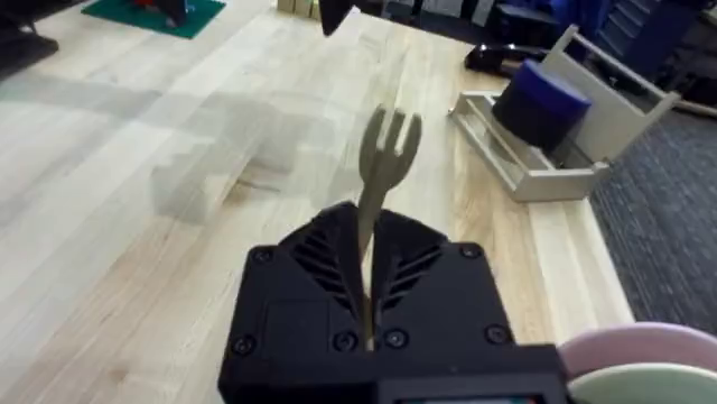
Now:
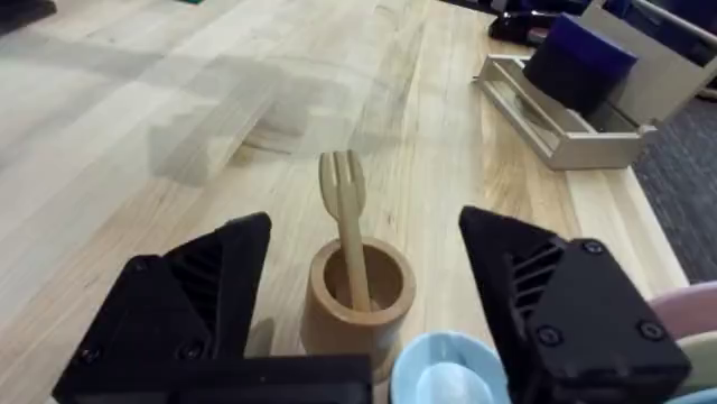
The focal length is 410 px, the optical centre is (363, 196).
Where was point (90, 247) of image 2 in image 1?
[104, 284]
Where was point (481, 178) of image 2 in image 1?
[452, 212]
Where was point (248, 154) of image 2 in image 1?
[241, 192]
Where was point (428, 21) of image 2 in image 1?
[408, 53]
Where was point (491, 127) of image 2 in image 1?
[463, 160]
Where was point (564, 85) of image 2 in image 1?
[527, 126]
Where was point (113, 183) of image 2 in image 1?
[121, 223]
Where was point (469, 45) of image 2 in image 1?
[446, 76]
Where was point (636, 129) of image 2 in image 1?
[591, 166]
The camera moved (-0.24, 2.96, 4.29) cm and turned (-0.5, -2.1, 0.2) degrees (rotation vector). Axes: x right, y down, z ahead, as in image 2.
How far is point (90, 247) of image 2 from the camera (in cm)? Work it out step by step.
Same point in image 1: (104, 284)
Lens distortion: small
Corrected for the turn = (104, 284) rotated by (0.5, 2.1, -0.2) degrees = (125, 279)
Shift in x = 125 - 90 = 35 px
Pixels from centre = 125 - 363 = -238 px
Depth = (focal length * move right - pixels from centre * move ahead) / shift = (410 * (-0.24) - (-238) * 4.29) / 35 = (-98.4 - (-1021.02)) / 35 = 922.62 / 35 = 26.4 cm
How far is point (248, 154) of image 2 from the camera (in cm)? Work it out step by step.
Same point in image 1: (241, 192)
Lens distortion: small
Corrected for the turn = (241, 192) rotated by (0.5, 2.1, -0.2) degrees = (257, 189)
Shift in y = 189 - 154 = 35 px
Pixels from centre = 189 - 196 = -7 px
Depth = (focal length * move down - pixels from centre * move ahead) / shift = (410 * 2.96 - (-7) * 4.29) / 35 = (1213.6 - (-30.03)) / 35 = 1243.63 / 35 = 35.5 cm
